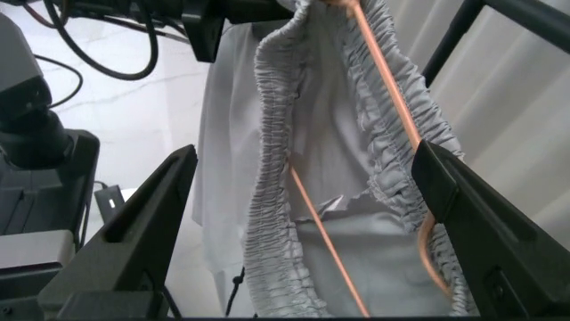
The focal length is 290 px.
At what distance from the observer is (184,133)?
156.7 cm

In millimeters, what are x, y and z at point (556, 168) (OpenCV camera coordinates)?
(807, 24, 837)

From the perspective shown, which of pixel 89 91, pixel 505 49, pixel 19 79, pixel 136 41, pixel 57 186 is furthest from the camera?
pixel 136 41

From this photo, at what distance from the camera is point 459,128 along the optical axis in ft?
3.48

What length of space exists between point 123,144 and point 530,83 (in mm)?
1668

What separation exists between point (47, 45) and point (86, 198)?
2.00 m

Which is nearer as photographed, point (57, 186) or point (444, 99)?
point (57, 186)

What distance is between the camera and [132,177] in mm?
1307

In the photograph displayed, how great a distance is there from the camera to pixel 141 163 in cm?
137.2

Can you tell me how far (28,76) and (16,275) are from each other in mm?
253

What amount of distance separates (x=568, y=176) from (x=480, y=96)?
1.146 ft

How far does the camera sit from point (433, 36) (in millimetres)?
1162

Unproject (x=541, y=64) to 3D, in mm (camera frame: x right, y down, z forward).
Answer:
(768, -283, 844)

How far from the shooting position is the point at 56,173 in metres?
0.45

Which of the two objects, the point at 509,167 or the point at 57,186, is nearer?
the point at 57,186

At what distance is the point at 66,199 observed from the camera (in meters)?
0.43

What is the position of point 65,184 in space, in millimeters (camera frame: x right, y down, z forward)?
(-342, 38, 446)

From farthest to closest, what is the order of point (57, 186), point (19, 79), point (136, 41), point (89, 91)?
1. point (136, 41)
2. point (89, 91)
3. point (57, 186)
4. point (19, 79)

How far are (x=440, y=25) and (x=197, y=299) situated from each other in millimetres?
1399

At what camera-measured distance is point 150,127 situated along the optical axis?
154.3cm

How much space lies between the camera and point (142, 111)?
1609mm

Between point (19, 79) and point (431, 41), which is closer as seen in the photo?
point (19, 79)

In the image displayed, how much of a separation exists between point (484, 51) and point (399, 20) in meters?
0.42
